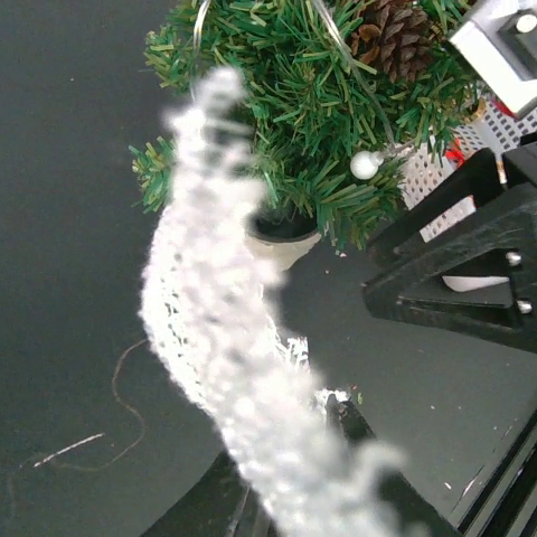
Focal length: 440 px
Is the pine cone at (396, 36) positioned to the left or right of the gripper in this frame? To center on the pine cone at (396, 36), the arm must translate right.
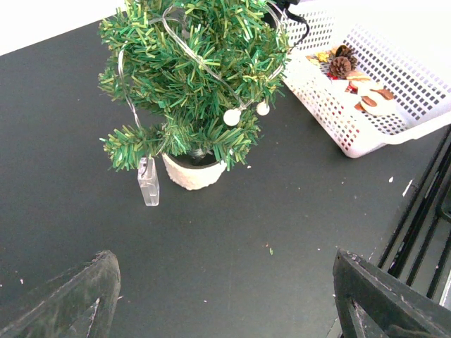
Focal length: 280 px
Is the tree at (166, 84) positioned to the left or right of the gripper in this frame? To center on the tree at (166, 84), the arm must translate left.
